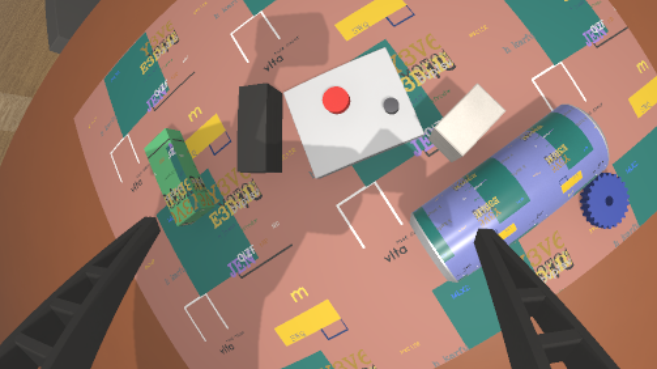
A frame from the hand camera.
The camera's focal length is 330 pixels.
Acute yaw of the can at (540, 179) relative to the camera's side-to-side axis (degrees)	35
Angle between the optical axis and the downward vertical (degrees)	14
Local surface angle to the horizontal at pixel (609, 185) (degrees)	1
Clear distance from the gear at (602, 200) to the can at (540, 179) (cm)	1.0
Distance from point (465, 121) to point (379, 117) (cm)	6.7
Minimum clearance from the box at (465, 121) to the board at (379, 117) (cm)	0.4
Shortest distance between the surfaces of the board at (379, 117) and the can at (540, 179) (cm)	3.9
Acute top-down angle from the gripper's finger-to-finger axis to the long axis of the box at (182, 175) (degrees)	57
